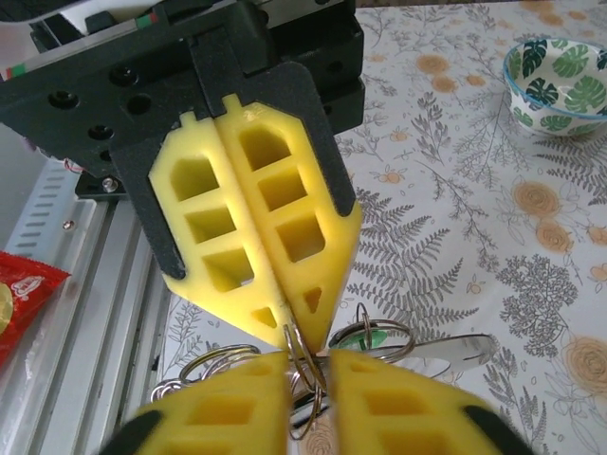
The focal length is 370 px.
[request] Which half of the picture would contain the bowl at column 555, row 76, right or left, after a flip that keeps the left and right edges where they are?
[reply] right
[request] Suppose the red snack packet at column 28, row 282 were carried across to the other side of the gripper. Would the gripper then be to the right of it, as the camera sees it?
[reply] no
